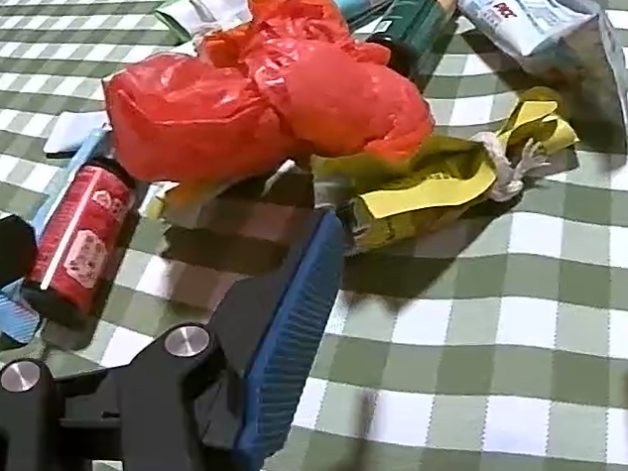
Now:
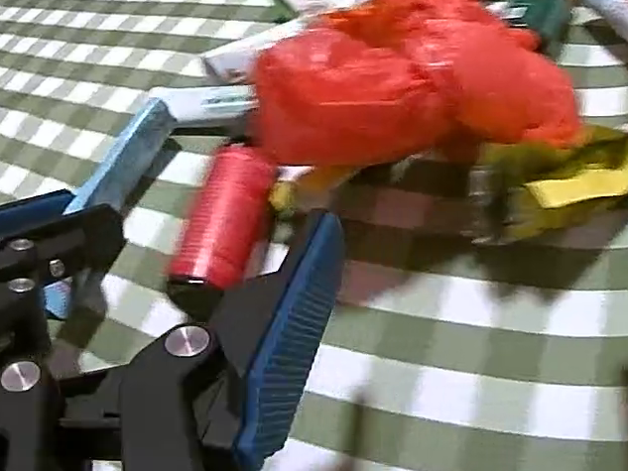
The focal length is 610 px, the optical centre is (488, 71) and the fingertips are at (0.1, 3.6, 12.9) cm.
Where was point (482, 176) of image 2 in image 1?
[326, 189]
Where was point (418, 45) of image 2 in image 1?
[258, 63]
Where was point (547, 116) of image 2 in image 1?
[390, 128]
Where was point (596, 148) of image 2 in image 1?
[443, 158]
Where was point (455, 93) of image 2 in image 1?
[288, 109]
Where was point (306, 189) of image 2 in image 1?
[174, 205]
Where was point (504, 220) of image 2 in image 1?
[353, 231]
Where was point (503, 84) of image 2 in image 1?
[341, 99]
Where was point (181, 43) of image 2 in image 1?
[92, 69]
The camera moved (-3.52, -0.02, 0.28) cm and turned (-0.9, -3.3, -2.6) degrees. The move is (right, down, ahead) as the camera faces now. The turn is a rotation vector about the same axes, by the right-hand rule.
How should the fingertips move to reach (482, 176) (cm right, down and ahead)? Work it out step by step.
Same point in image 1: (326, 189)
Lens distortion: small
Corrected for the turn = (326, 189) rotated by (0.9, 3.3, 2.6) degrees = (359, 171)
Shift in x = 359 - 482 = -123 px
Pixels from centre = 359 - 488 = -129 px
Depth = (focal length * move right - pixels from centre * move ahead) / shift = (610 * (-3.52) - (-129) * 0.28) / (-123) = (-2147.2 - (-36.12)) / (-123) = -2111.08 / (-123) = 17.2 cm
Right of the camera = (x - centre x) * depth / focal length = (482 - 488) * 17.2 / 610 = -0.2 cm
Down from the camera = (y - centre y) * depth / focal length = (176 - 71) * 17.2 / 610 = 3.0 cm
Offset = (right, down, depth) - fingertips = (-0.2, 3.0, 17.2) - (0.1, 3.6, 12.9) = (-0.3, -0.6, 4.3) cm
Between the fingers? no
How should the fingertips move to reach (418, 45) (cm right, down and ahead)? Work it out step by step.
Same point in image 1: (258, 63)
Lens distortion: too large to triangulate
Depth by eye ≈ 16.2 cm
Right of the camera = (x - centre x) * depth / focal length = (418 - 488) * 16.2 / 610 = -1.9 cm
Down from the camera = (y - centre y) * depth / focal length = (45 - 71) * 16.2 / 610 = -0.7 cm
Offset = (right, down, depth) - fingertips = (-1.9, -0.7, 16.2) - (0.1, 3.6, 12.9) = (-2.0, -4.3, 3.3) cm
Between the fingers? no
